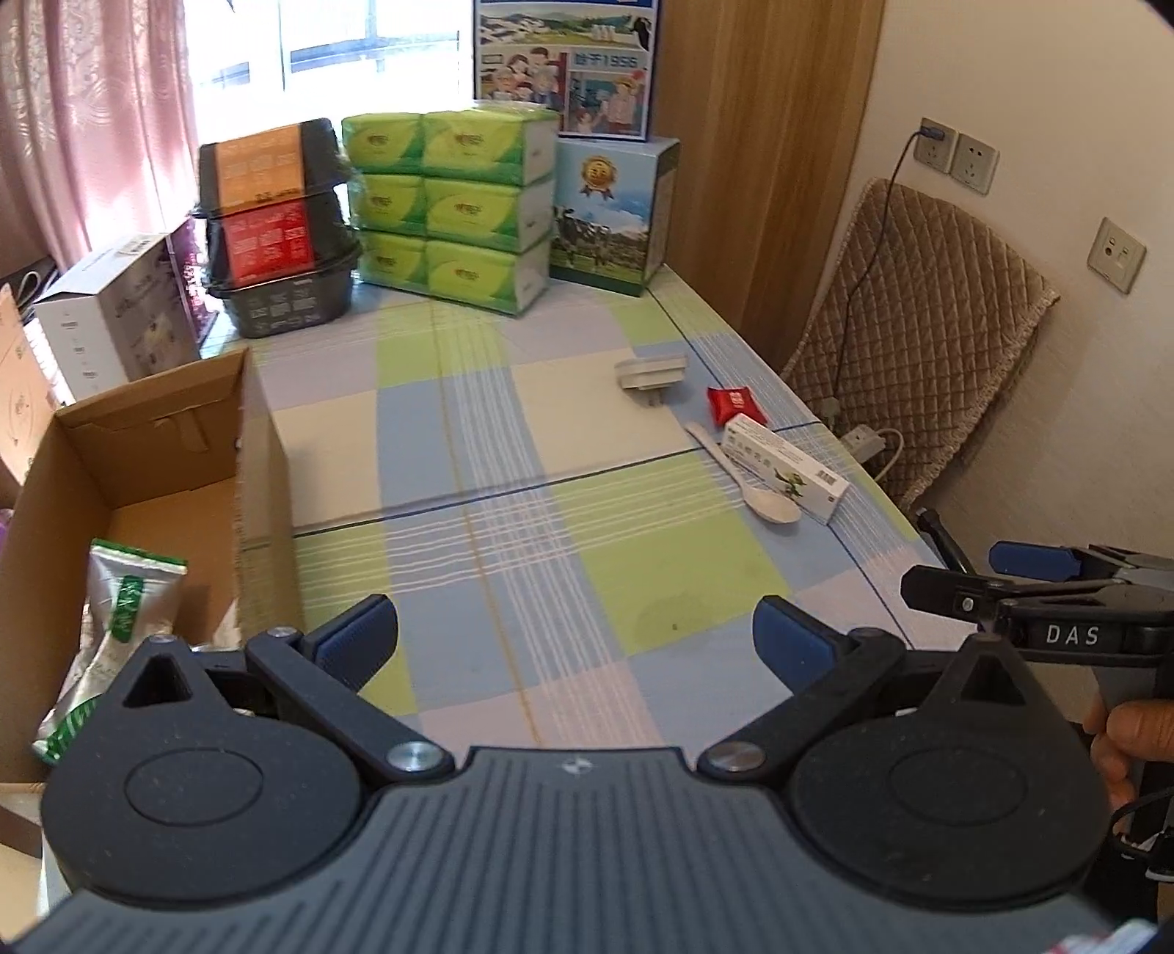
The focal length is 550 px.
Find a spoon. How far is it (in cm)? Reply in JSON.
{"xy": [776, 508], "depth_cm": 45.0}
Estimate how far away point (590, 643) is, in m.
0.370
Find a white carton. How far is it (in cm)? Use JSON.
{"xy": [797, 475], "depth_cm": 45.4}
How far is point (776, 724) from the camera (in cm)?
6.6
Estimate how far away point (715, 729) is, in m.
0.324
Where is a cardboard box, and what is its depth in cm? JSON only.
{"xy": [144, 465], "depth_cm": 38.7}
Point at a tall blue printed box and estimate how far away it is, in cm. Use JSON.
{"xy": [613, 190], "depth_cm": 61.9}
